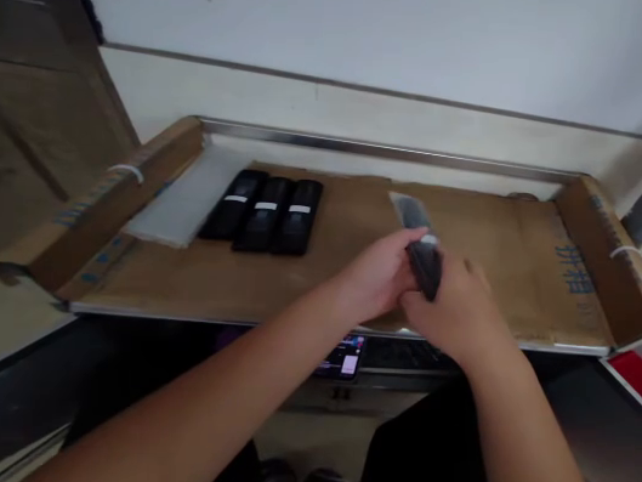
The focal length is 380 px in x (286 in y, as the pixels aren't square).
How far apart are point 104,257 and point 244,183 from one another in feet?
0.661

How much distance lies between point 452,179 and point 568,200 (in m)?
0.200

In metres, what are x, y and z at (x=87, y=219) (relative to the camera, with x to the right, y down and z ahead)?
(-0.213, -0.033, 0.445)

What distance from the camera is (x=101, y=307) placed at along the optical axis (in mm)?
484

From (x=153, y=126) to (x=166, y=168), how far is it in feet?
0.549

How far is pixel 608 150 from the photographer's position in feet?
1.603

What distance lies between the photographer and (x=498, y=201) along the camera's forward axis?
581mm

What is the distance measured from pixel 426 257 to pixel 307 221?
0.642 ft

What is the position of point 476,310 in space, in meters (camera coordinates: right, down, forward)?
(0.128, 0.076, 0.306)

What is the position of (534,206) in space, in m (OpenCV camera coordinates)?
(0.351, -0.073, 0.567)

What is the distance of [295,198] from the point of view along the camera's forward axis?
57.3 cm

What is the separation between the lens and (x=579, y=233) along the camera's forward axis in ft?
1.628

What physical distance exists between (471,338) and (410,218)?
0.191m

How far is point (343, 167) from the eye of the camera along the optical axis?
0.636m

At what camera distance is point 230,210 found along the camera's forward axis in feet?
1.824

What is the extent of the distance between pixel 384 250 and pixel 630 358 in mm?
826

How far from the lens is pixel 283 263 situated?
514 mm

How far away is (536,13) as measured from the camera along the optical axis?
35.5cm
